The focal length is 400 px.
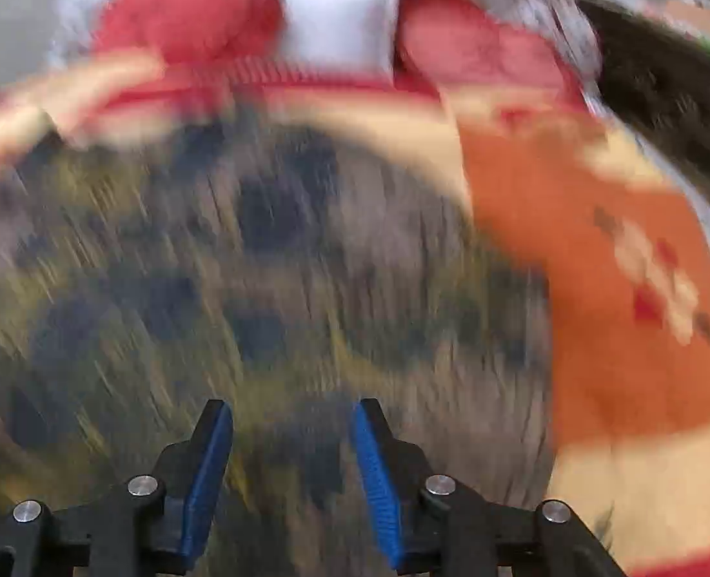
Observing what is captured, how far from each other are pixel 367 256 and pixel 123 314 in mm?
114

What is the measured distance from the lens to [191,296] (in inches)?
6.46

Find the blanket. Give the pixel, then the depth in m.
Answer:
(617, 295), 0.203 m

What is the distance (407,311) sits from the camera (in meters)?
0.162

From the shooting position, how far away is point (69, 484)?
10.9 centimetres

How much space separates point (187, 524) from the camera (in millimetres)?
61

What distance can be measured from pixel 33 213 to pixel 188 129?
11.5 cm

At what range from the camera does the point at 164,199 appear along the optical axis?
18.6 cm

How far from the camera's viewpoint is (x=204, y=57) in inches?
19.94

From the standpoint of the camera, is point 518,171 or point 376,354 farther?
point 518,171

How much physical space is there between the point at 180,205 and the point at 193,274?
0.042 metres

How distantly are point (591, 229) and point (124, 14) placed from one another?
0.807m

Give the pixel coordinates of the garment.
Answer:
(229, 262)

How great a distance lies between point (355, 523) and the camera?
120 millimetres

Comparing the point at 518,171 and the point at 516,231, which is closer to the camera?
the point at 516,231

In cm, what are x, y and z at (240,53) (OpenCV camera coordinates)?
(-16.1, -36.4, 51.5)

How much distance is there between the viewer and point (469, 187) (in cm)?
22.7

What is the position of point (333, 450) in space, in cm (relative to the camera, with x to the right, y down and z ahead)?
(-0.7, 5.8, 13.5)

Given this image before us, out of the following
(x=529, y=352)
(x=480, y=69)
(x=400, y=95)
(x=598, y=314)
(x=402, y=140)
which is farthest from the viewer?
(x=480, y=69)
